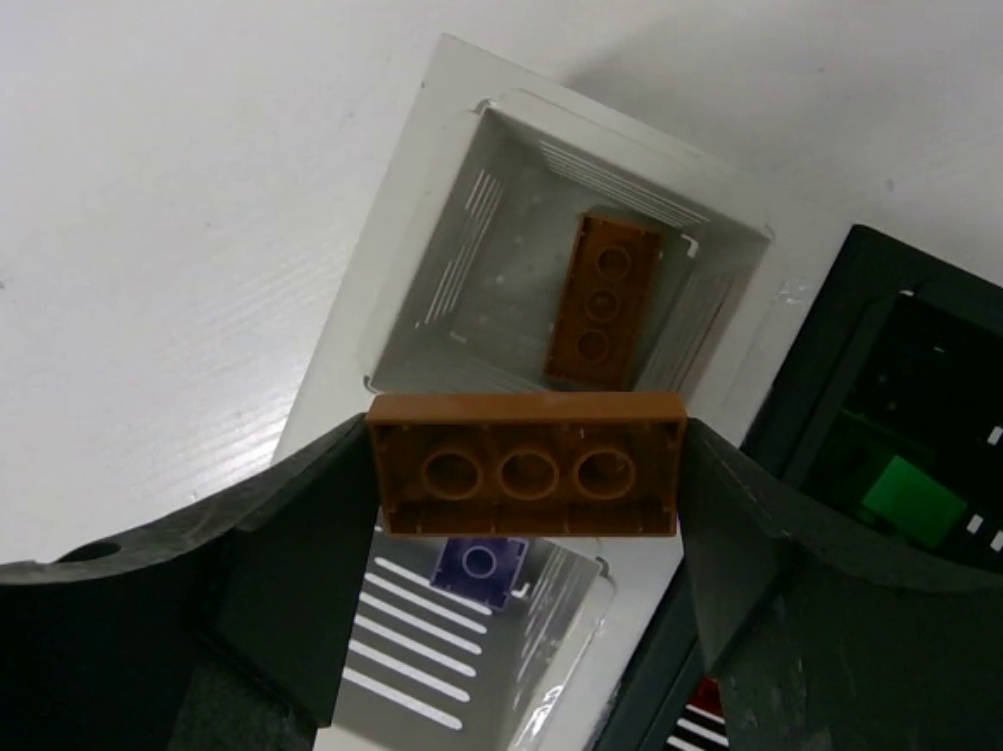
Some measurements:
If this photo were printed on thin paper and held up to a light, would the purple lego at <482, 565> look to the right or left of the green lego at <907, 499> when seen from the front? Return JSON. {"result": "left"}
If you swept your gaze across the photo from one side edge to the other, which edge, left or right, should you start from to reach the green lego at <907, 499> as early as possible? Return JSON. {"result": "right"}
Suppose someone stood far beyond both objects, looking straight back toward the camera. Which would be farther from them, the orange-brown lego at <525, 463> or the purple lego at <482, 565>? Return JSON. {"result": "the orange-brown lego"}
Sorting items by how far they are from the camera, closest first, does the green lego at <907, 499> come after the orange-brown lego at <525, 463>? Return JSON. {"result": "yes"}
